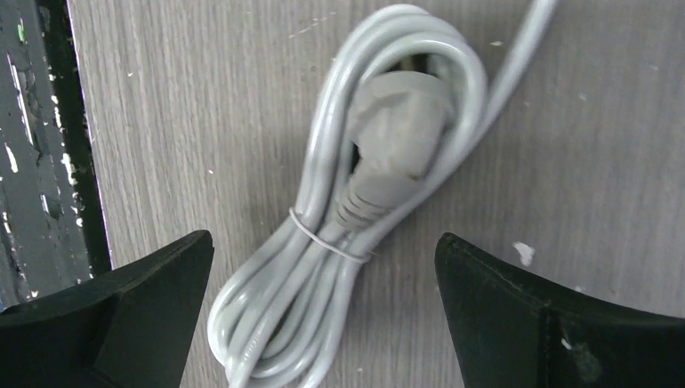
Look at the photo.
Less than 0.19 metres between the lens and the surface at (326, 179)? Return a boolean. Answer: true
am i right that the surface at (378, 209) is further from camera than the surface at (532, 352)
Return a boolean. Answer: true
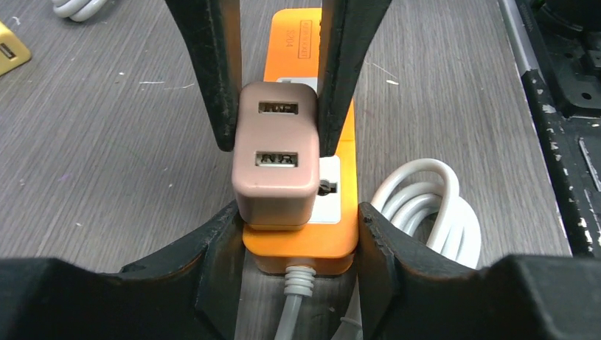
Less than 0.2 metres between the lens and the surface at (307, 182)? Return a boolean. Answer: true
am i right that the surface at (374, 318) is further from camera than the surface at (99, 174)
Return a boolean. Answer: false
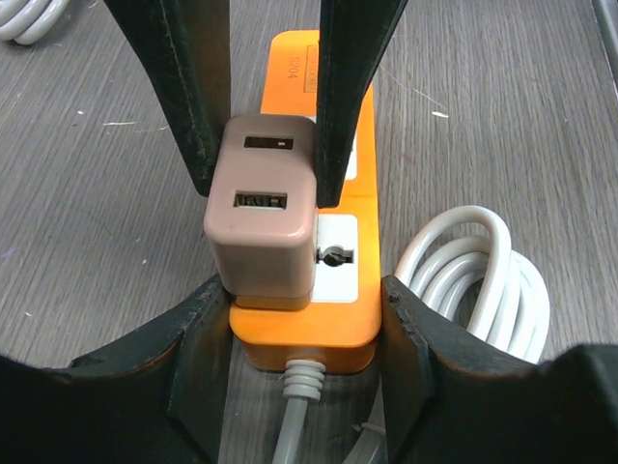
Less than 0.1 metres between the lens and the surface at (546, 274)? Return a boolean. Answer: false
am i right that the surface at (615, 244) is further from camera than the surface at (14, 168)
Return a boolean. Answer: false
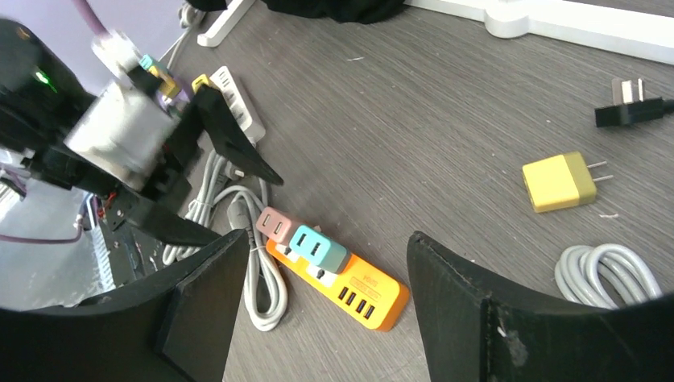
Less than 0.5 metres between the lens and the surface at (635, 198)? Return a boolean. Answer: true
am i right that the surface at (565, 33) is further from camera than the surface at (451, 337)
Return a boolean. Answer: true
